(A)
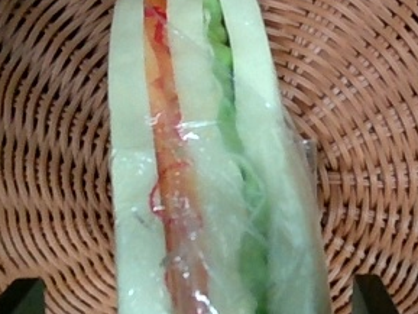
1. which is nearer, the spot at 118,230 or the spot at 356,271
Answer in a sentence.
Of the two, the spot at 118,230 and the spot at 356,271, the one nearest the camera is the spot at 118,230.
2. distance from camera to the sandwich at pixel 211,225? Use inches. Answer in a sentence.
From the lens, the sandwich at pixel 211,225 is about 5 inches away.
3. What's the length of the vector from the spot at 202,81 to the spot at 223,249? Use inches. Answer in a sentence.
The straight-line distance between the spot at 202,81 and the spot at 223,249 is 2 inches.
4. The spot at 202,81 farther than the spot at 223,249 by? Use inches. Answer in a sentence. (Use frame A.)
The camera's distance to the spot at 202,81 is greater than its distance to the spot at 223,249 by 1 inch.
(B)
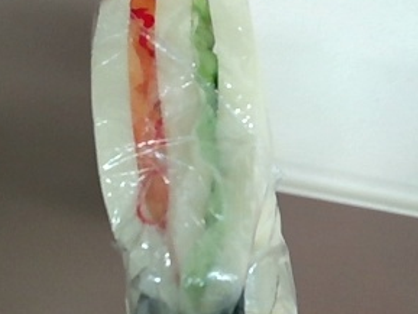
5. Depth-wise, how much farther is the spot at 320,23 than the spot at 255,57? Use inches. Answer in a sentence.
In this image, the spot at 320,23 is behind the spot at 255,57 by roughly 8 inches.
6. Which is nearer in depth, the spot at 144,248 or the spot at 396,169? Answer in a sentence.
When the spot at 144,248 and the spot at 396,169 are compared by distance to the camera, the closer is the spot at 144,248.
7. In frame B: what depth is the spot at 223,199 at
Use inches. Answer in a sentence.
The spot at 223,199 lies at roughly 5 inches from the camera.
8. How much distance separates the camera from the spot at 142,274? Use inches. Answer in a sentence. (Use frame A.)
The spot at 142,274 appears at a camera distance of 5 inches.
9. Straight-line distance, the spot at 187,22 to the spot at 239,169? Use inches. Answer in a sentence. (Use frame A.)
The spot at 239,169 lies at a distance from the spot at 187,22 of about 2 inches.
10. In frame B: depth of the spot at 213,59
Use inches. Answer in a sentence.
By my estimate, the spot at 213,59 is 6 inches from the camera.
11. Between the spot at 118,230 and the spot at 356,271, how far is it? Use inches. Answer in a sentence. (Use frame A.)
The estimated distance from the spot at 118,230 to the spot at 356,271 is 5 inches.
